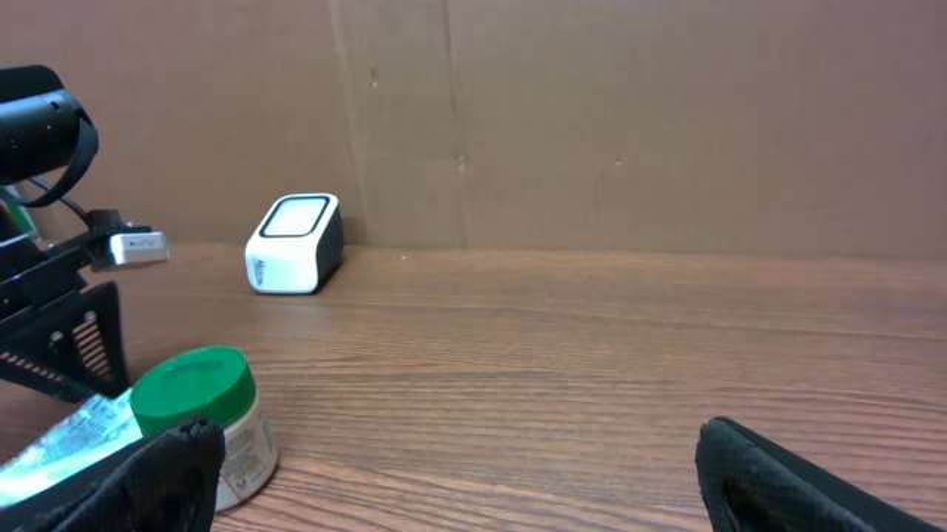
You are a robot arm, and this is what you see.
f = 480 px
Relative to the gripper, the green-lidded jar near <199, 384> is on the left.
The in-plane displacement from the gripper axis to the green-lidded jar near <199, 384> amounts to 6.4 inches left and 4.5 inches down.
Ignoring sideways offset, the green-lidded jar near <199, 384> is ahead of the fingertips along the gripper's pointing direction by 6.2 inches.
